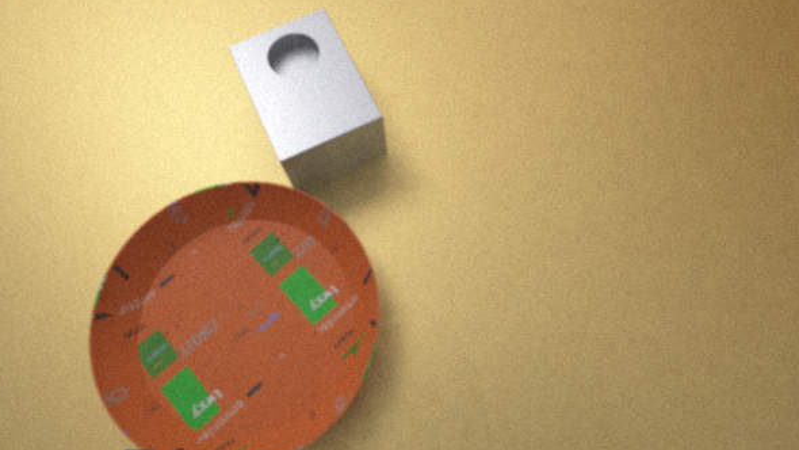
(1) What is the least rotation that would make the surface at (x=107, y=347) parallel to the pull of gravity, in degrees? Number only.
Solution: 33
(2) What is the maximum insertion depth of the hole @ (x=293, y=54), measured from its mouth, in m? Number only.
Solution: 0.010
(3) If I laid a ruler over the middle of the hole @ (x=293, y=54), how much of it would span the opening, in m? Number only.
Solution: 0.026
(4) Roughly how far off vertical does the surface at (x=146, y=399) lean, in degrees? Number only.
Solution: 42
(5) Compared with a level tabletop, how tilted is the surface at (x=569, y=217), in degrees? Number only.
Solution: 0
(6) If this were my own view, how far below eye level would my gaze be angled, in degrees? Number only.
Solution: 70
